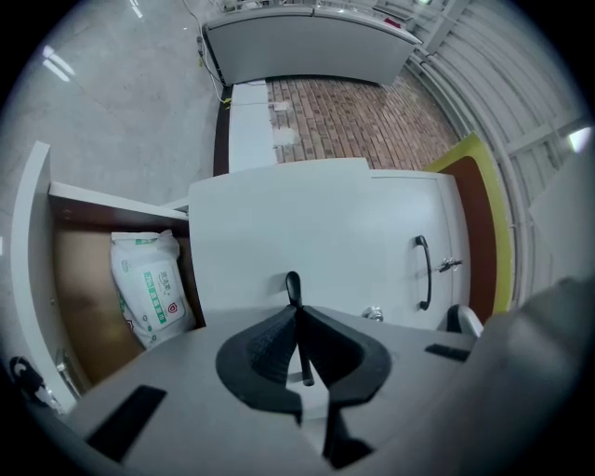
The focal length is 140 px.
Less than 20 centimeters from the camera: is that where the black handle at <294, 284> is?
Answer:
Yes
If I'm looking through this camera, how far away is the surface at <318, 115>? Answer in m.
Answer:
0.772
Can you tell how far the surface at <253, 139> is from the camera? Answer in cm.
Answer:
71.7
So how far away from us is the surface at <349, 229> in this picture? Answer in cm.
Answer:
11.7
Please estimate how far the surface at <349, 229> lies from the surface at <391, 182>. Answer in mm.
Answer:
134
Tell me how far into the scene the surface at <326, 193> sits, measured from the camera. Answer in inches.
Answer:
4.7
